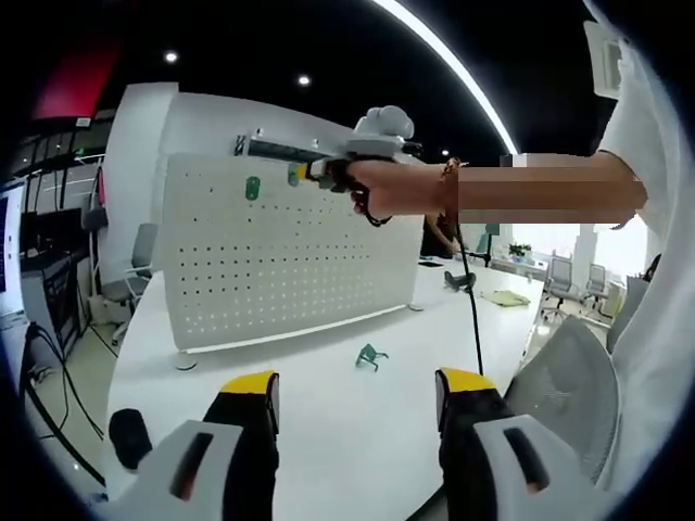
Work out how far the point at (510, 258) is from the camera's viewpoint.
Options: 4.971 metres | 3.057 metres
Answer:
3.057 metres
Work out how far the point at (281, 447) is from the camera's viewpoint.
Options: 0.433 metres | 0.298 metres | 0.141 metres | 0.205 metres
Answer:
0.205 metres
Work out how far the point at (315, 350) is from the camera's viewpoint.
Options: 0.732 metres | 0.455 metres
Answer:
0.455 metres
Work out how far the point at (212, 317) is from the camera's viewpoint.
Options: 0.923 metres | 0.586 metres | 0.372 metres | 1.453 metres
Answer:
0.372 metres
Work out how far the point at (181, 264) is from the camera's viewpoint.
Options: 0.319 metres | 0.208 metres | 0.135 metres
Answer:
0.319 metres
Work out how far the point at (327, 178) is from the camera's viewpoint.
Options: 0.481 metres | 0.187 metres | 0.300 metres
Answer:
0.300 metres
